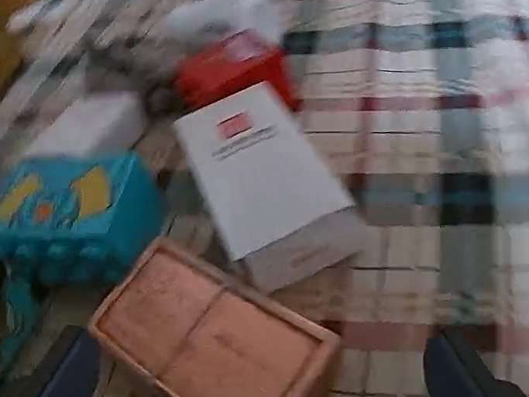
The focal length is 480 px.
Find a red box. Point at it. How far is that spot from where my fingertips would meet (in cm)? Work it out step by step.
Where the fingertips would meet: at (263, 333), depth ≈ 12.9 cm
Red box: at (238, 61), depth ≈ 19.5 cm
Forward = object depth − fingertip depth = 19.5 − 12.9 = 6.6 cm
Right of the fingertips ≈ -1.0 cm
Down from the fingertips ≈ -9.6 cm
Distance = √(forward² + right² + down²) = √(6.6² + (-1.0)² + (-9.6)²) = 11.7 cm
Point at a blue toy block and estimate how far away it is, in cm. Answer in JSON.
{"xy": [66, 219], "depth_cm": 15.6}
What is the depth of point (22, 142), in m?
0.253
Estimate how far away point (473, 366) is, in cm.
8.8
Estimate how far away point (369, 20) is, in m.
0.245
